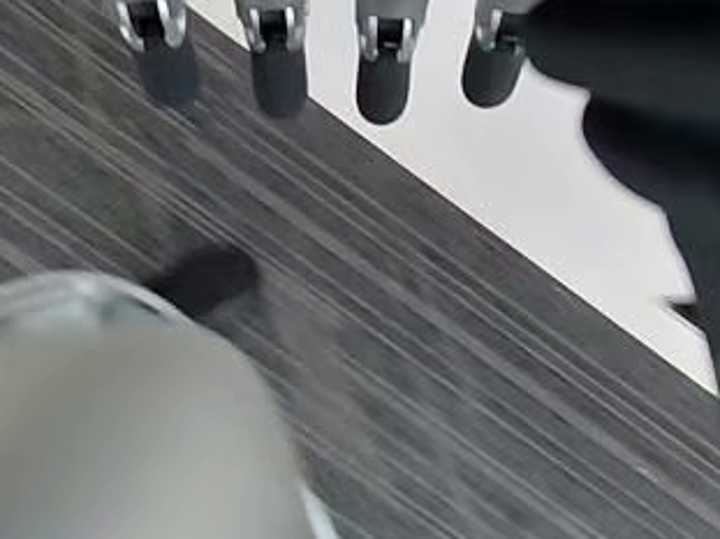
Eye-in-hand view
(1) dist the point at (x=501, y=426) to the point at (x=452, y=153)? Report lengths in cm. Return JSON.
Solution: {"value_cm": 25.7}
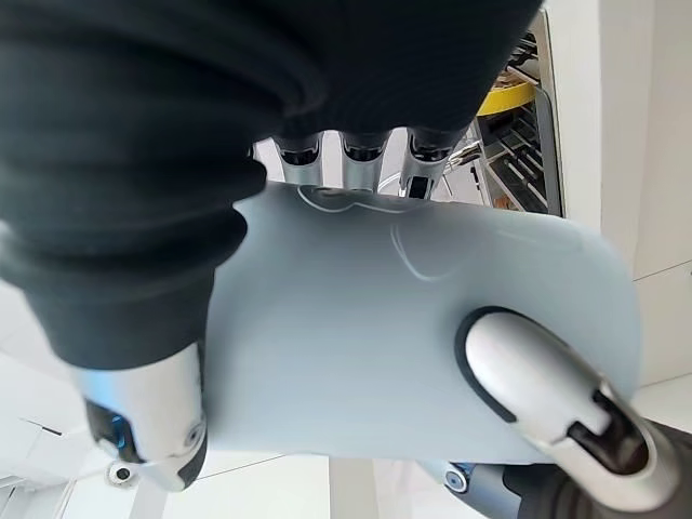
(2) dist the point at (x=157, y=431) to the point at (x=327, y=239)? Report lengths in cm. Return JSON.
Solution: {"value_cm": 6.6}
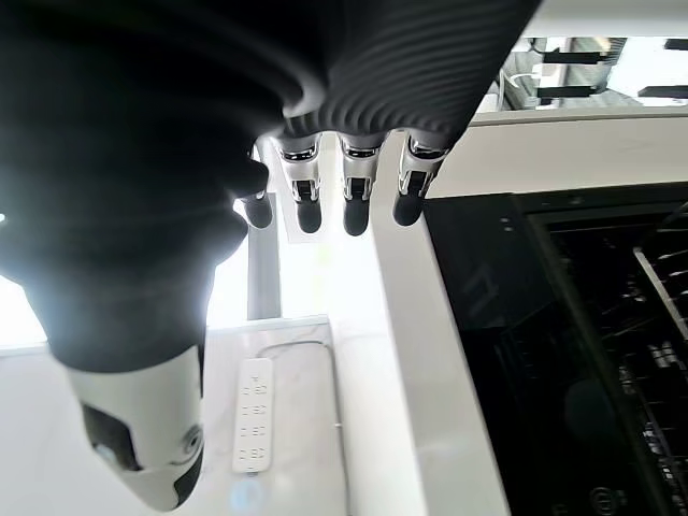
(3) dist the point at (x=245, y=462) to the point at (x=288, y=393)? Report lengths in cm. Return JSON.
Solution: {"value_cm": 14.8}
